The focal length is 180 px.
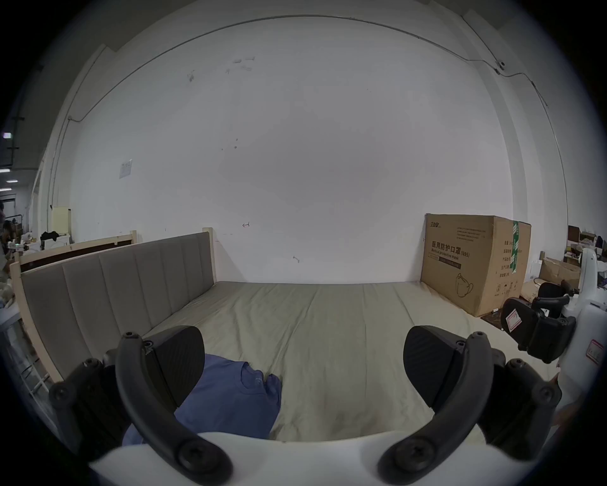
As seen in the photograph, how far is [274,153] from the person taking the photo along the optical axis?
1075 millimetres

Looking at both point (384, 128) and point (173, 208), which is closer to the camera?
point (384, 128)

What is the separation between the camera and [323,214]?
1.126 metres

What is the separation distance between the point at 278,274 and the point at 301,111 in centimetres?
113.6

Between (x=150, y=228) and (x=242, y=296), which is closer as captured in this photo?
(x=242, y=296)

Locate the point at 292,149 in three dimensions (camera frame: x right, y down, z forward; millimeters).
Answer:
(-70, -614, 1067)

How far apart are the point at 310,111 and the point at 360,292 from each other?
123.4 cm

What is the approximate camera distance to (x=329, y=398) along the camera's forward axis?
335mm

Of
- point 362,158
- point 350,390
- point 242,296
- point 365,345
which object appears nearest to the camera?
point 350,390

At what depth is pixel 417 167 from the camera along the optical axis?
105.1 cm

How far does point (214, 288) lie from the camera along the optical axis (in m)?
1.061

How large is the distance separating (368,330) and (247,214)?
967mm

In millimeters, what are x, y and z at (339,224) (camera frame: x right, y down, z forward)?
(227, -124, 1133)

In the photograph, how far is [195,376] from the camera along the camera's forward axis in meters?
0.061

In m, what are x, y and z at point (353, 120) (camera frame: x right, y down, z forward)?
(0.342, -0.850, 1.021)

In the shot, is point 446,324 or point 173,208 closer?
point 446,324

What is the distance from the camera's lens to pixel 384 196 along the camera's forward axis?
3.599 feet

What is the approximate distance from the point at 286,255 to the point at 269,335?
622 mm

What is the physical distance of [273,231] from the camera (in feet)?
3.774

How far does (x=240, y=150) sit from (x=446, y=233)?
144.1cm

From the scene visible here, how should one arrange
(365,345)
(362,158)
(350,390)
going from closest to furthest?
(350,390)
(365,345)
(362,158)

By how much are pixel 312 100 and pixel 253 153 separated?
1.893 feet

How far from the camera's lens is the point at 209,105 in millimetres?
1015
